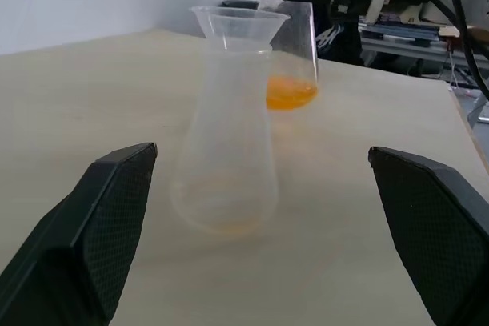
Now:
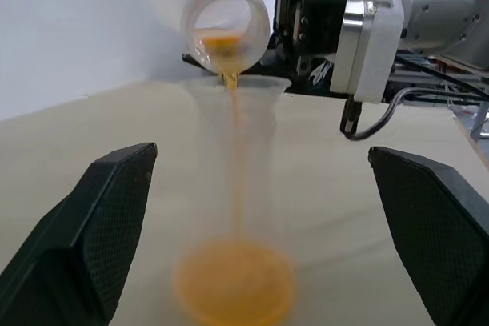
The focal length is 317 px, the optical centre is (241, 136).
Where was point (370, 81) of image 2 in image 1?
moved
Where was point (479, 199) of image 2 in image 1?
on the gripper
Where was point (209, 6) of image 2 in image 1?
out of view
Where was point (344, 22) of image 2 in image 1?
moved
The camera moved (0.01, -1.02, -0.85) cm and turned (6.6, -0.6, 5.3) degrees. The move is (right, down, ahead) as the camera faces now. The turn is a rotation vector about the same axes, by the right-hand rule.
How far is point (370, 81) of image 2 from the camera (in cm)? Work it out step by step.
Match in image 1: it moved, so can't triangulate
Estimated depth ≈ 15.8 cm
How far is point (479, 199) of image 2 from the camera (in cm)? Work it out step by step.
Match in image 1: it moves with the camera, so can't triangulate
Estimated depth ≈ 6.5 cm
